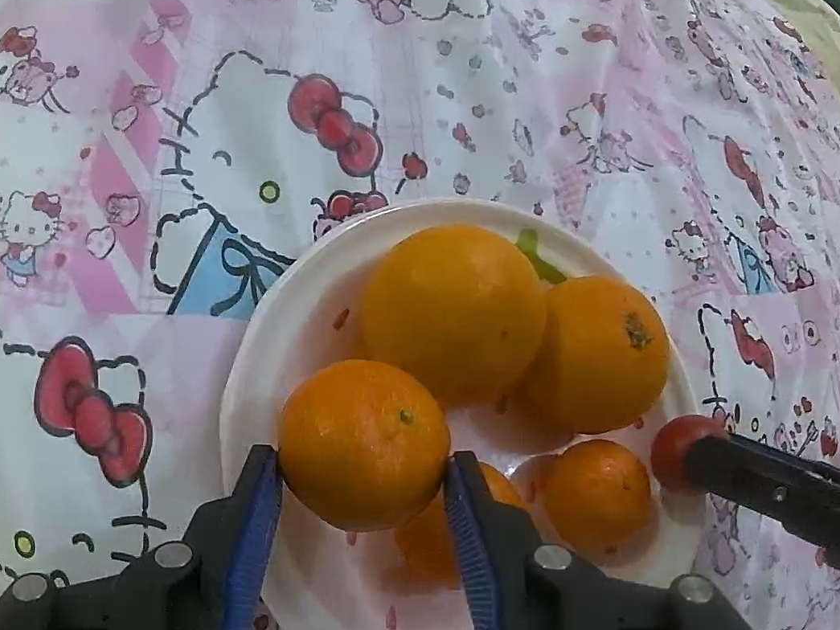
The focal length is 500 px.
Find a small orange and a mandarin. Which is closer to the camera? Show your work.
Small orange: pixel (364, 439), depth: about 10.7 cm
Mandarin: pixel (596, 374), depth: about 15.7 cm
Comparison: 10.7 < 15.7
Closer to the camera: small orange
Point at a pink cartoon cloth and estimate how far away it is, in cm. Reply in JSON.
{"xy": [158, 55], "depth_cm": 18.4}
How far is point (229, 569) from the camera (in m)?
0.076
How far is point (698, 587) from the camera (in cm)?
6.2
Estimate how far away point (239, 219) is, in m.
0.178
